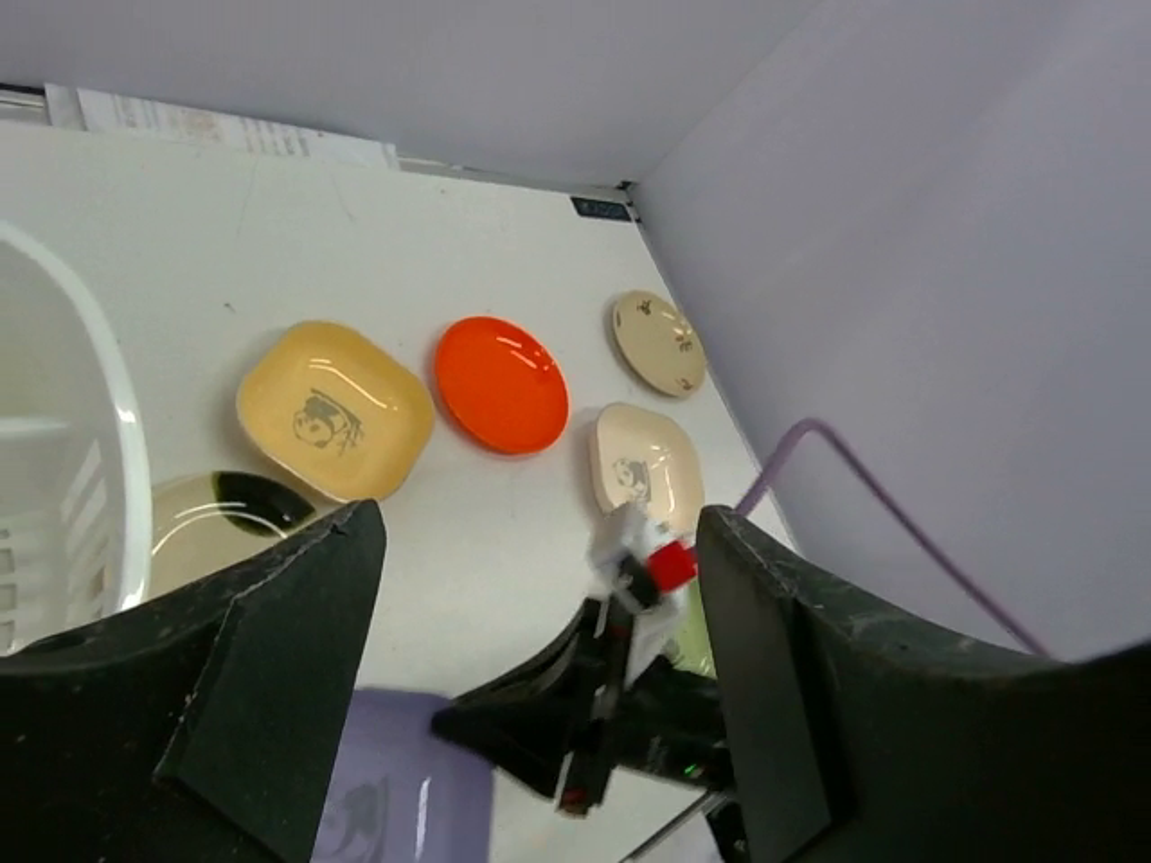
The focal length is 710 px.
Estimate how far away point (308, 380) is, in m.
0.585
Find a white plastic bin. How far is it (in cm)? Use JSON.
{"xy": [74, 457], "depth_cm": 38.1}
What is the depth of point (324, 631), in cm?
11.4
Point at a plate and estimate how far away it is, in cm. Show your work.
Position in the image: (500, 382)
Edge pixels: (447, 331), (555, 439)
Size in the image = sqrt((555 - 447)**2 + (439 - 331)**2) = 153 px
True size ~ 15.0 cm
Depth = focal length * true size / size in the image = 710 * 15.0 / 153 = 69.6 cm
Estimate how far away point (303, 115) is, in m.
0.708
